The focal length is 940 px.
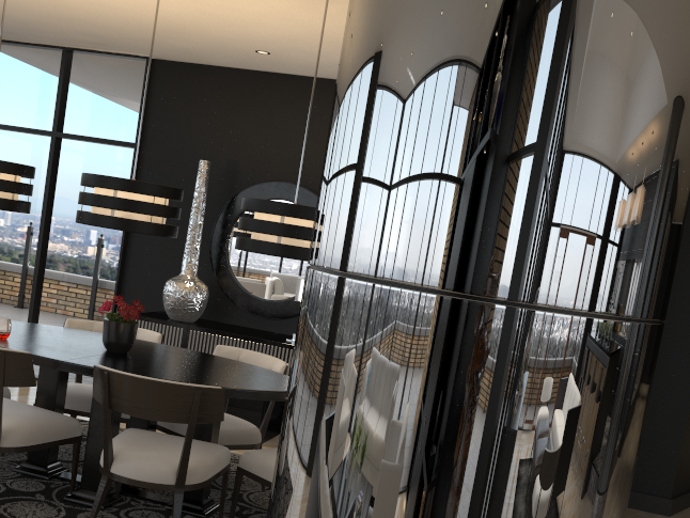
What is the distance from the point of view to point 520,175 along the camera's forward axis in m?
1.23

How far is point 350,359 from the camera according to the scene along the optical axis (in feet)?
4.24

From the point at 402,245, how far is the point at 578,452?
1.26 feet

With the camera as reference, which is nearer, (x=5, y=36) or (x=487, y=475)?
(x=487, y=475)

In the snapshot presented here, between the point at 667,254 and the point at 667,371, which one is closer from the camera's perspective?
the point at 667,254

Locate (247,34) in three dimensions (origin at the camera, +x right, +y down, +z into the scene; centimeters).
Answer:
(-63, -142, 611)

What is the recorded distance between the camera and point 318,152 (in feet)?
23.8

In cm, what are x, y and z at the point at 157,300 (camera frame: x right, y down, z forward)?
(-151, 33, 752)

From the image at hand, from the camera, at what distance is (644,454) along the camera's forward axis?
22.0 feet

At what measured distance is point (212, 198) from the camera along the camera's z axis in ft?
24.4

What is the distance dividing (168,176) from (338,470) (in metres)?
6.45

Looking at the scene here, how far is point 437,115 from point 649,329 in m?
0.48

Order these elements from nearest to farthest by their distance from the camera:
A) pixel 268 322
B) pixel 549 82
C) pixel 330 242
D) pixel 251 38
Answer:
1. pixel 549 82
2. pixel 330 242
3. pixel 251 38
4. pixel 268 322

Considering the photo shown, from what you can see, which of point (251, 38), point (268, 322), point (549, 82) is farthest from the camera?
point (268, 322)

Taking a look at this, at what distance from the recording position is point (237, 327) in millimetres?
7227

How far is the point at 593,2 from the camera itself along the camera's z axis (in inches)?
48.8

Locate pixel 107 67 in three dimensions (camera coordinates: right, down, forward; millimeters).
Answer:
(-1912, -1531, 7640)

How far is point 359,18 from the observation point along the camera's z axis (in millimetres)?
1395

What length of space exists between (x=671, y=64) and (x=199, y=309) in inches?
232

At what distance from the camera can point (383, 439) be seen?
1.25 meters

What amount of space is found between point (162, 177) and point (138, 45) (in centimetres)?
104

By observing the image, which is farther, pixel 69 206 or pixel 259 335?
pixel 69 206

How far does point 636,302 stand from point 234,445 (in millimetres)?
4040
